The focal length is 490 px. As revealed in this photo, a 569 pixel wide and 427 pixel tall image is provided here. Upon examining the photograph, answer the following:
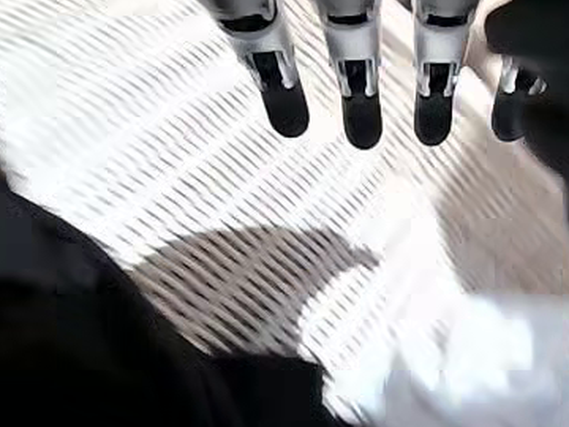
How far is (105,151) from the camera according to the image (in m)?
0.24

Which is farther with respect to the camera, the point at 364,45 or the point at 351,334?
the point at 351,334

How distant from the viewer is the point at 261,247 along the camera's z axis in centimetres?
24.1

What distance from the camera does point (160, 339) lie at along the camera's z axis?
190 mm

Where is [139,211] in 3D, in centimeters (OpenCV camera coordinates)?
(-6.1, 0.0, 23.0)

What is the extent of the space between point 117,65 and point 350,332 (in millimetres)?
169

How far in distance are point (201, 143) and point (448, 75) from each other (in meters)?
0.14

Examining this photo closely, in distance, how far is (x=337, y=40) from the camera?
0.465ft

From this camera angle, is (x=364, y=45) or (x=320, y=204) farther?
(x=320, y=204)

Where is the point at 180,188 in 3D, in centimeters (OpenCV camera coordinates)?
(-4.6, -1.0, 24.3)

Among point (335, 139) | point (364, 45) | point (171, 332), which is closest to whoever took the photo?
point (364, 45)

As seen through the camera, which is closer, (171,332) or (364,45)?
(364,45)

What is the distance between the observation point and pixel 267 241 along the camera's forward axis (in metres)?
0.24

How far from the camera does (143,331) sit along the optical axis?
0.19 metres

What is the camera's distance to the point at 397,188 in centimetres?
28.0

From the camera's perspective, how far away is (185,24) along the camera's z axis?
0.956 feet

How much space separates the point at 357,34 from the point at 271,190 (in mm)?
129

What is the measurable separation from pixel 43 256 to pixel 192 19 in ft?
0.53

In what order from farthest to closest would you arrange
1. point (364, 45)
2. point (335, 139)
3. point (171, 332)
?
point (335, 139)
point (171, 332)
point (364, 45)

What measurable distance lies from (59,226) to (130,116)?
7.1 centimetres

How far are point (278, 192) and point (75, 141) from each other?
0.296 ft

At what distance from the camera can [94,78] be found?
0.26 metres

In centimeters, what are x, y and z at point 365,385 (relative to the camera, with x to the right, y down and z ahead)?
(3.7, 7.8, 21.7)
